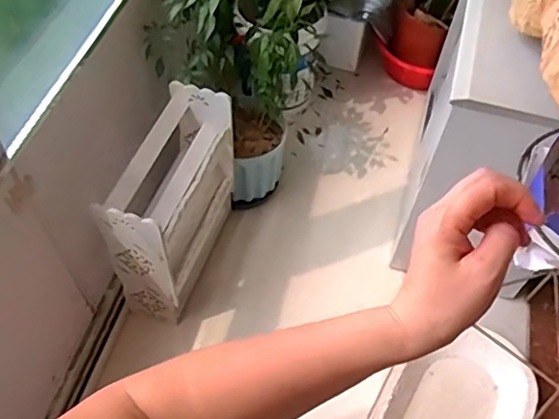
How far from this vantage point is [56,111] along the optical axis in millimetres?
1156

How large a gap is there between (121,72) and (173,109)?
0.534 ft

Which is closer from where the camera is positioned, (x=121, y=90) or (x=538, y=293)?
(x=121, y=90)

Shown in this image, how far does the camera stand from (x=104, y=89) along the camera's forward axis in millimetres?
1465

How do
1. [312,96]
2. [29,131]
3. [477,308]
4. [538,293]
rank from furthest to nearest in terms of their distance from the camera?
[312,96]
[538,293]
[29,131]
[477,308]

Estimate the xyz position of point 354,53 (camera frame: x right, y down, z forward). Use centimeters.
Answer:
(29.1, -59.7, 223.1)

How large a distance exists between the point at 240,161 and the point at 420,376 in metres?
0.805

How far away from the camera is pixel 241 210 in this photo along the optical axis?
1.843m

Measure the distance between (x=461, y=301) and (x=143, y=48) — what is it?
1.313m

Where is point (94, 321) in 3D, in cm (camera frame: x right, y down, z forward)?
(-51.7, 31.4, 155.3)

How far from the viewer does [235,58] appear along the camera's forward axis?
169.1 cm

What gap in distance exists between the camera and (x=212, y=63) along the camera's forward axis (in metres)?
1.580

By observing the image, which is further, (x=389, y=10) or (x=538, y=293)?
(x=389, y=10)

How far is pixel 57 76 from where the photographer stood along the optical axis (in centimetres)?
117.3

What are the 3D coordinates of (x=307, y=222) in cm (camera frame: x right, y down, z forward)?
(9.1, 4.4, 183.5)

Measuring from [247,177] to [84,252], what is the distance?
557 mm

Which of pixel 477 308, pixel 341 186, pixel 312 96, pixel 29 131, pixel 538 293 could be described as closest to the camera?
pixel 477 308

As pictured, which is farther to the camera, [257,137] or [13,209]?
[257,137]

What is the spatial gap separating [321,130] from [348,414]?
1094mm

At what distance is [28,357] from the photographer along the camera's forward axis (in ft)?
4.979

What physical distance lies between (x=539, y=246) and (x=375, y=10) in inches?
55.94

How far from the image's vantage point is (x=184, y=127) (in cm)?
151.5

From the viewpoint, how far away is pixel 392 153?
207.8 centimetres
